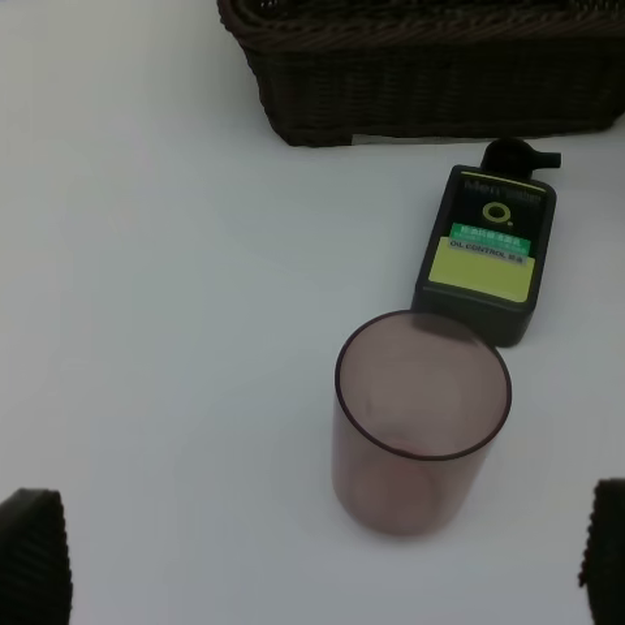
How far back from the lens is the cup at <423, 423> in inches? Digits only. 15.0
How far back from the lens is the green bottle at <487, 254> in inches? Digits only. 17.0
how wide is the cup at <423, 423>, more than 3 in? Return a boolean. False
